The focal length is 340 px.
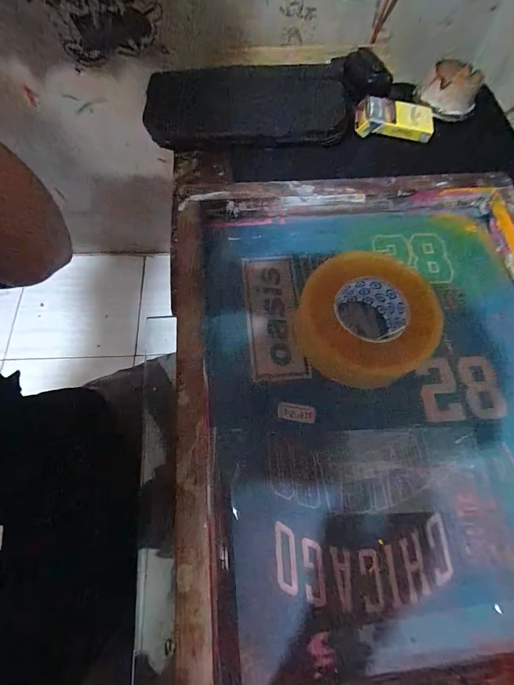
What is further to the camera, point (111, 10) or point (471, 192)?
point (111, 10)

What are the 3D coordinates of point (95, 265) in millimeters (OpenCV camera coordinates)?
(-558, -266, 1174)

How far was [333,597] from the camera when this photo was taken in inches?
11.85

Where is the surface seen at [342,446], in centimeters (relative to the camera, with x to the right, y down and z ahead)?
(8.9, 10.8, 35.3)

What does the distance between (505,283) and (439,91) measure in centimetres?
33.0

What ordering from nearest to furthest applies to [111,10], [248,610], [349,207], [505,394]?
[248,610]
[505,394]
[349,207]
[111,10]

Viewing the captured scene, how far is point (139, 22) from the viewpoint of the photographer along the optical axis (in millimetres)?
640

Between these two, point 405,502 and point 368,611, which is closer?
point 368,611

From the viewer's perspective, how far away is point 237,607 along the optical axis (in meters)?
0.29

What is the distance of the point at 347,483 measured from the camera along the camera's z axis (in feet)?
1.12

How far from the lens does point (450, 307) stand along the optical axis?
16.75 inches

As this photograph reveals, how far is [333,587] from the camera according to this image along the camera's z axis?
0.998 feet

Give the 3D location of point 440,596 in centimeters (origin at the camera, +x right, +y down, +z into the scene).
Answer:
(16.6, 22.9, 30.8)

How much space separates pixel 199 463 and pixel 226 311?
17.6cm

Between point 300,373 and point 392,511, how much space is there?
0.531 ft

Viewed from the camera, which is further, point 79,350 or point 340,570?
point 79,350

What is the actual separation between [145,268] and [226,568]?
1.06 metres

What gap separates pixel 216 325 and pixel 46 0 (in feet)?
2.34

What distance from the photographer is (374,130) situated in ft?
1.70

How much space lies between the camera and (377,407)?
36.9 cm

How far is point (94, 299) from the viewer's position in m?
1.15

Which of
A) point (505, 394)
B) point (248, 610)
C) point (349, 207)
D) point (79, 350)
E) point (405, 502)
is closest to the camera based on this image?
point (248, 610)

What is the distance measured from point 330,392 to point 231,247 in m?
0.22
